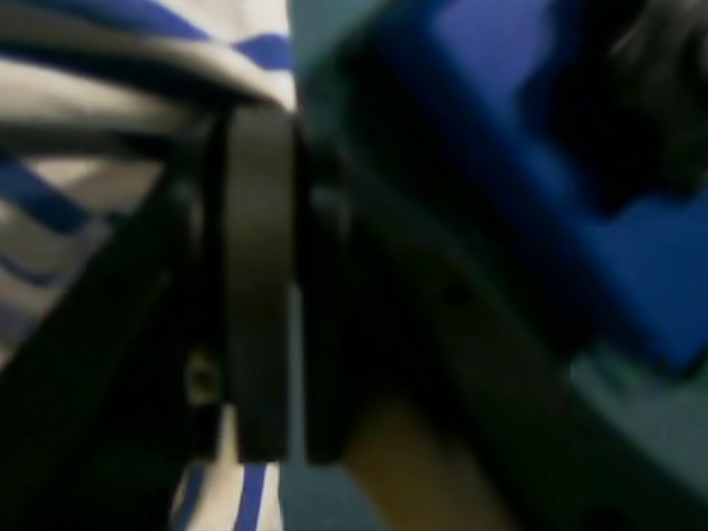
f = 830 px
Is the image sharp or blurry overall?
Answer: Blurry
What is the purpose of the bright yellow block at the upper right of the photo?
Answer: The block-like object at the upper right is blue, not yellow, and its purpose is not evident.
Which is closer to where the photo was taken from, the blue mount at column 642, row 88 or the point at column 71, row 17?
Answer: The point at column 71, row 17.
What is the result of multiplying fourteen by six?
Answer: Fourteen multiplied by six equals eighty-four.
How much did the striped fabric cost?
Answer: The price of the striped fabric cannot be determined from a photo.
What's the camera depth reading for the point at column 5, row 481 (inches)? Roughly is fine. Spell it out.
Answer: Two inches.
